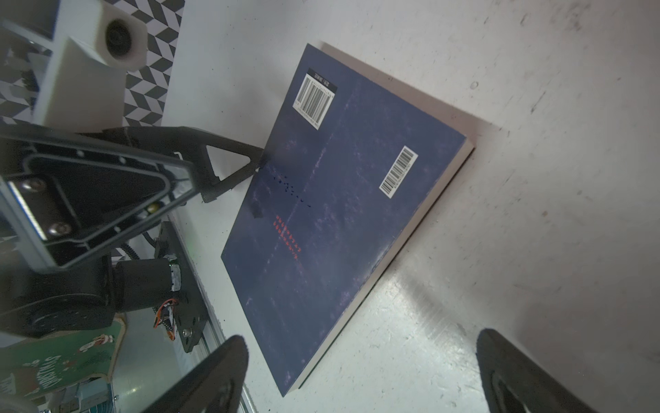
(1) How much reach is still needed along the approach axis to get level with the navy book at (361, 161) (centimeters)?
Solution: 7.9
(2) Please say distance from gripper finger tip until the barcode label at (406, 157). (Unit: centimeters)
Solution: 9.2
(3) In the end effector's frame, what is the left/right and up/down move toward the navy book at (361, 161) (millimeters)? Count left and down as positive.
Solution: [-11, -51]
